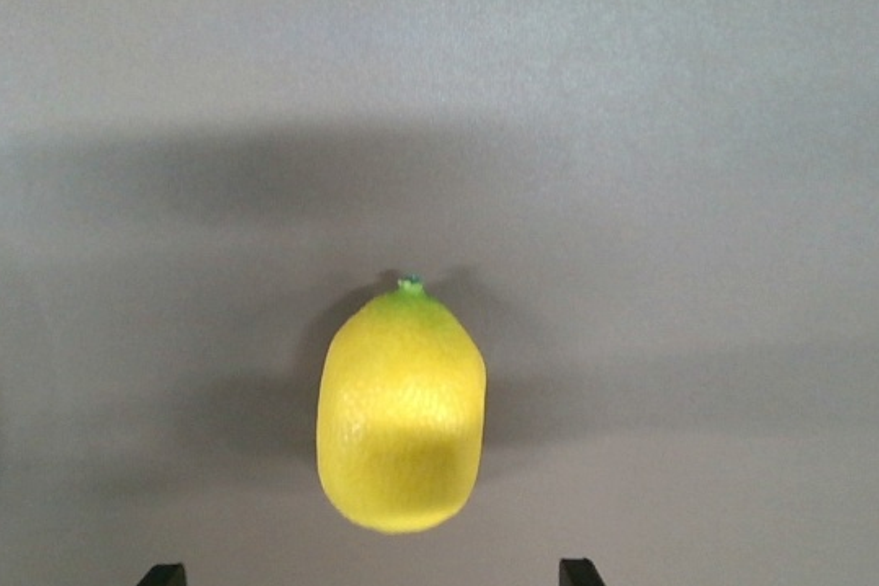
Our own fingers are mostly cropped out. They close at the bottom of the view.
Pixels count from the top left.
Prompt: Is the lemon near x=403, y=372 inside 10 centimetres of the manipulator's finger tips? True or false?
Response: True.

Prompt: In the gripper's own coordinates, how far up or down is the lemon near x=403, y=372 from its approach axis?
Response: Up 4.5 centimetres.

